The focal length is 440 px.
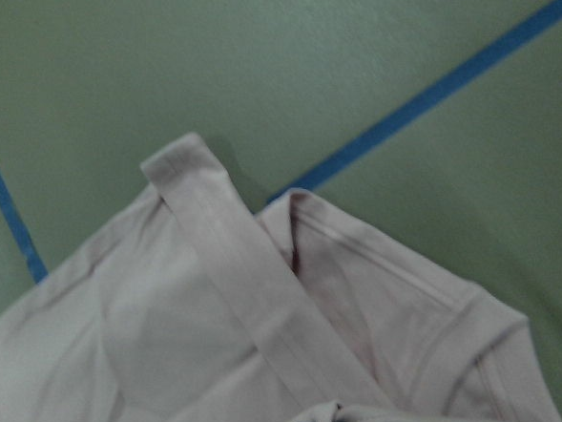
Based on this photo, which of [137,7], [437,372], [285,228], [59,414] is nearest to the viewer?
[437,372]

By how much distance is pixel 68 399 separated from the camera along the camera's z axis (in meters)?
0.244

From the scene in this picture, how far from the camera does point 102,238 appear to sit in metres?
0.252

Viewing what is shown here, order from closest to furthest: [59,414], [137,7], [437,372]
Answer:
1. [437,372]
2. [59,414]
3. [137,7]

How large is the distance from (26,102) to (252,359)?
0.701 feet

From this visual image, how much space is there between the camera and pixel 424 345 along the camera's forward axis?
0.666 ft

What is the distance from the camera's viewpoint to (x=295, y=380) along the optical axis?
210 mm

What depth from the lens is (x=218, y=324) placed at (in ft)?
0.740

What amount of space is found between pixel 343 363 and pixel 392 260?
2.13 inches

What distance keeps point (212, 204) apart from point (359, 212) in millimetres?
77

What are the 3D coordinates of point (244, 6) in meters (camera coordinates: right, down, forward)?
(-0.020, -0.114, 0.245)

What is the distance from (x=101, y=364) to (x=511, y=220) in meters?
0.226

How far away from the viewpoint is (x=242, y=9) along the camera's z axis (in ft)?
0.806

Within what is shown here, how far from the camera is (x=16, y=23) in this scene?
0.290 m

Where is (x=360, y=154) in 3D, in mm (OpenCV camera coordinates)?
(40, -29, 225)

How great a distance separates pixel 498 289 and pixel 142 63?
0.749 ft

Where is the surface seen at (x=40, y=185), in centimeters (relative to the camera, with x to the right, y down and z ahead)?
(-14.7, -1.5, 27.0)

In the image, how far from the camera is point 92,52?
10.76 inches

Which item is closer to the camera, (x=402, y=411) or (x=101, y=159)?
(x=402, y=411)

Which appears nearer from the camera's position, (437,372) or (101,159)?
(437,372)

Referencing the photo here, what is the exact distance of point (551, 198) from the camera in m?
0.202

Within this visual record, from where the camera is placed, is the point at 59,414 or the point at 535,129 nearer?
the point at 535,129

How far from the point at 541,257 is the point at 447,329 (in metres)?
0.054
